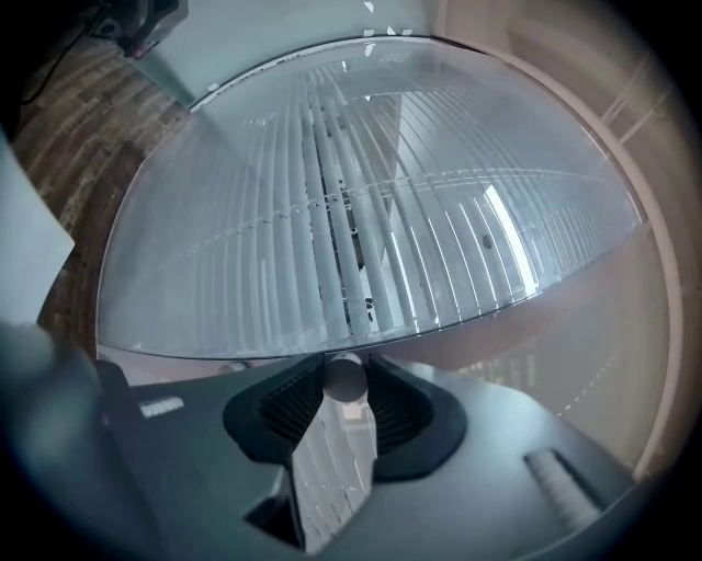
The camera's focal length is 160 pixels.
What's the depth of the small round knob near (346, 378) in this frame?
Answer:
Approximately 0.107 m.
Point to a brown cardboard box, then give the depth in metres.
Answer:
Brown cardboard box not visible.
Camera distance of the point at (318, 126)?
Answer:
Approximately 0.221 m.
